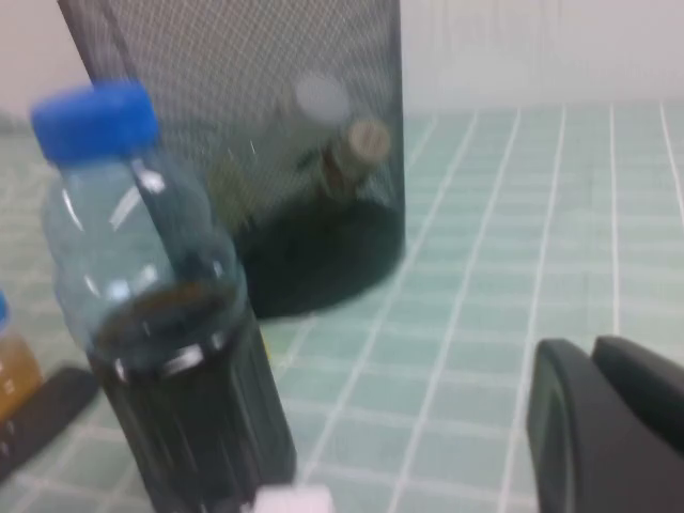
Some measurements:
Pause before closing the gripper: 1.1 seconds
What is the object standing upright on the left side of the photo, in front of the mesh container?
It is a plastic bottle with a screw cap.
Which sits further from the lens, the spot at column 231, row 319 or the spot at column 52, row 465?
The spot at column 52, row 465.
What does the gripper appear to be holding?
Nothing that can be clearly seen
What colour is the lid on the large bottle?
Bright blue
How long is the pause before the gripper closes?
1.1 seconds
Is it the spot at column 662, row 43 or the beige cap near column 366, row 140 that's farther from the camera?
The spot at column 662, row 43.
